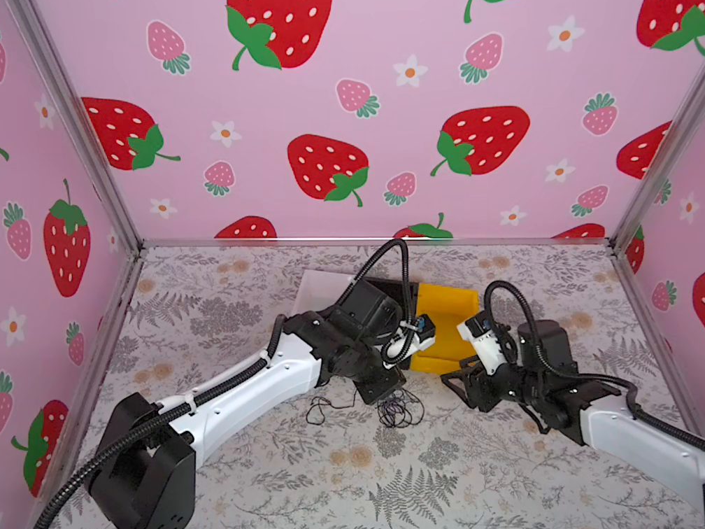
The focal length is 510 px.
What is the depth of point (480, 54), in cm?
93.1
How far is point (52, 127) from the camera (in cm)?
94.7
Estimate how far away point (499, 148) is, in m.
1.089
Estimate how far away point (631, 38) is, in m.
0.915
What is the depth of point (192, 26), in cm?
88.8
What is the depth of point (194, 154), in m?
1.088
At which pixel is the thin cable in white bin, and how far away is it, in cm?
(315, 415), 95.3 cm
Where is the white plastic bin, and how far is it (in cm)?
(320, 287), 108.4 cm
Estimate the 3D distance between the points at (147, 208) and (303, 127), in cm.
43.4
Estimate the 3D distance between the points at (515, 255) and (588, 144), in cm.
28.7
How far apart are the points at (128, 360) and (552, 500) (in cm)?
83.2
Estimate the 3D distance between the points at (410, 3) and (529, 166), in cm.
43.5
